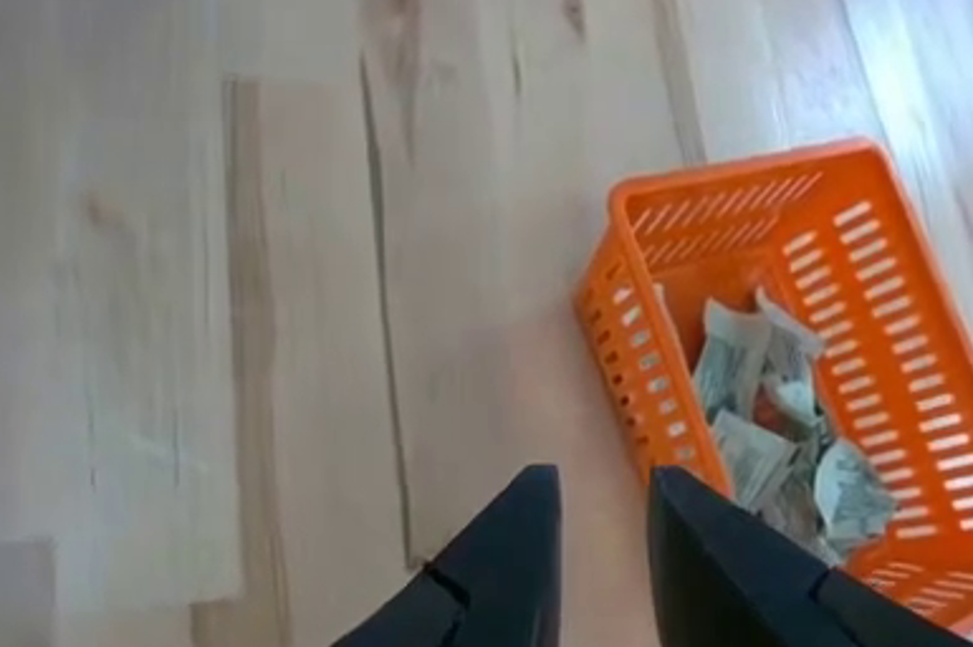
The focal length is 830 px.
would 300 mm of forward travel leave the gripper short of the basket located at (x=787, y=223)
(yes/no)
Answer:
no
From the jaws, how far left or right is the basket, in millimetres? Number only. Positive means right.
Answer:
79
